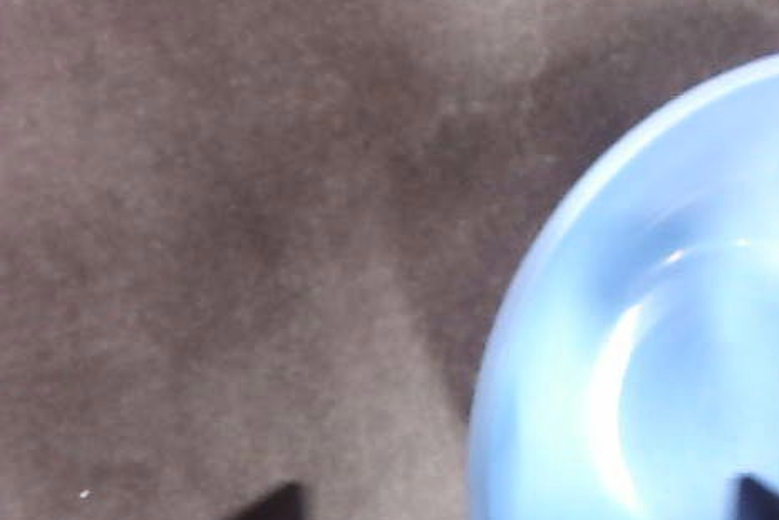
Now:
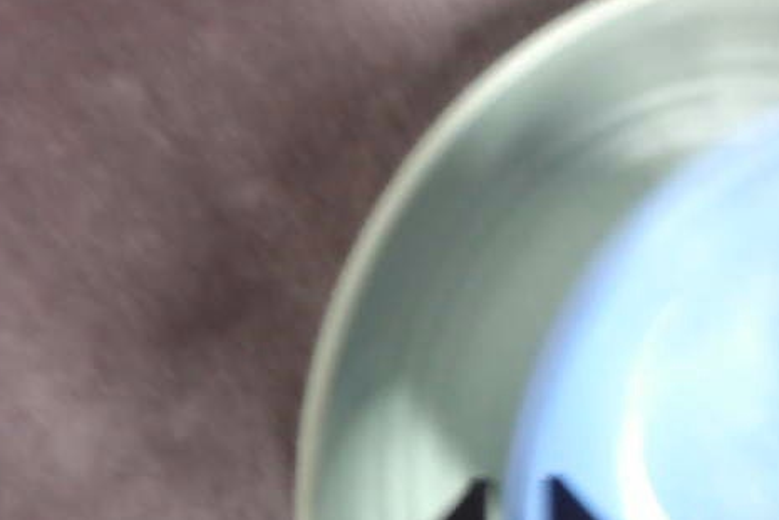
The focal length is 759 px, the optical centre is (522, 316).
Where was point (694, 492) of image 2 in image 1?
out of view
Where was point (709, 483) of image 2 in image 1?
out of view
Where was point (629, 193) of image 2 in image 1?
out of view
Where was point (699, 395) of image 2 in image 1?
out of view
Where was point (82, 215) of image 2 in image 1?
out of view
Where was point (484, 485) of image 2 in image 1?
on the gripper
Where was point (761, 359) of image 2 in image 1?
out of view
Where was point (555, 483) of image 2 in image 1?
on the gripper
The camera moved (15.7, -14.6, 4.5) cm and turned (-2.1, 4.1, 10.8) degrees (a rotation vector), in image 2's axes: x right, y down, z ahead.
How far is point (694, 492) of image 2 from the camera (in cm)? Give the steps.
Same point in image 1: out of view, so can't triangulate
Depth by eye: about 16.2 cm
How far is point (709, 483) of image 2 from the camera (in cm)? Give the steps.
Same point in image 1: out of view, so can't triangulate
Depth by eye: about 16.2 cm
